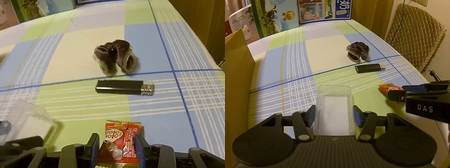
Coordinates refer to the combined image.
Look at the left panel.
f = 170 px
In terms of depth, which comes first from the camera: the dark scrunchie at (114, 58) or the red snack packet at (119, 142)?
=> The red snack packet is closer.
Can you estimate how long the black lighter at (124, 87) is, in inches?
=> I'd put the black lighter at (124, 87) at 3.4 in.
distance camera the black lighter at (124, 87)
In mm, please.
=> About 246 mm.
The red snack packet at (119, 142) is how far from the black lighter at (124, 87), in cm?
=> The distance is about 11.4 cm.
